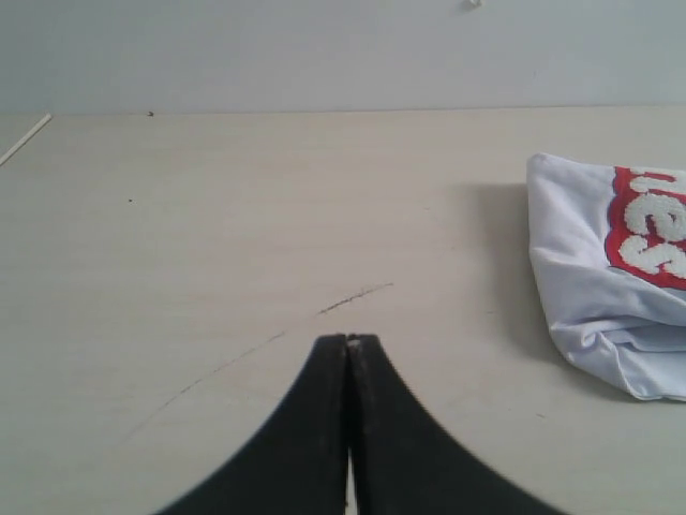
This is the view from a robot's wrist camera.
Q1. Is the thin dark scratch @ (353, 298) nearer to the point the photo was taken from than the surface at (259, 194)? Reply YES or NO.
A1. YES

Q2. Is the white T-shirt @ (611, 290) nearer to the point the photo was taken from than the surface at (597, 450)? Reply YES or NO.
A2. NO

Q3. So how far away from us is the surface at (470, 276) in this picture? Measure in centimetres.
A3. 40.6 centimetres

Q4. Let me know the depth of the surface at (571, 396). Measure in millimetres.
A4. 316 millimetres

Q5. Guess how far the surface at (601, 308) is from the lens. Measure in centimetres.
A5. 34.2 centimetres

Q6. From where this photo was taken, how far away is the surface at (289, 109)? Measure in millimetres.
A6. 677 millimetres

